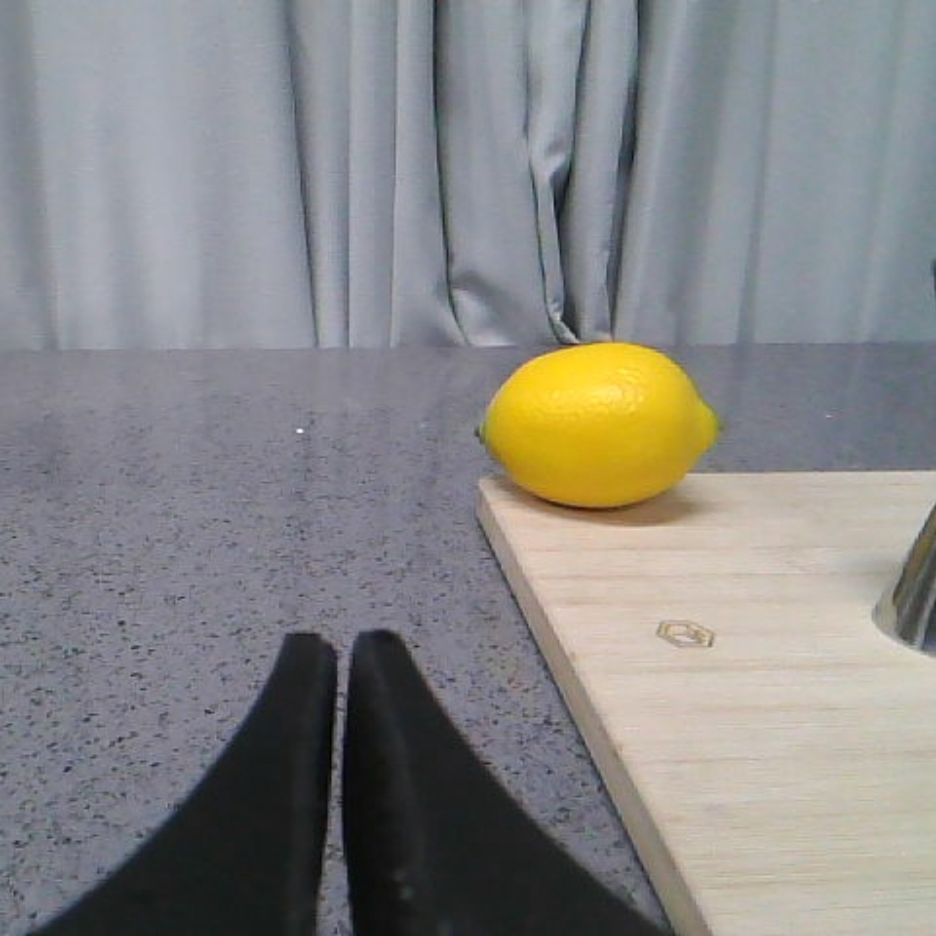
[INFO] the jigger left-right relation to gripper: Right.
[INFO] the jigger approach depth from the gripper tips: 15.8 cm.
